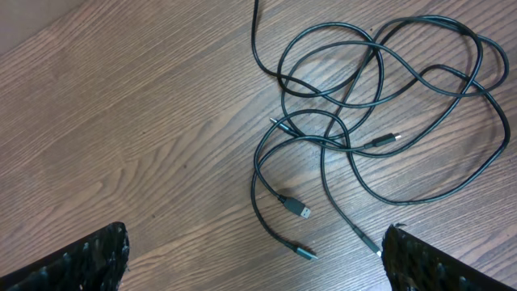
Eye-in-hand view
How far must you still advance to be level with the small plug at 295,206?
19.0 cm.
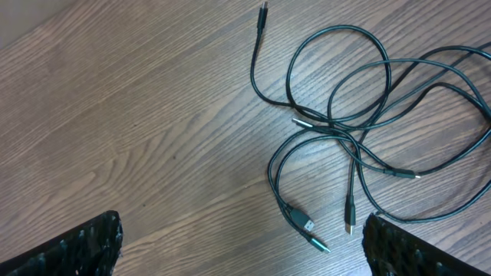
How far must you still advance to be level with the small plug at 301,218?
17.6 cm.
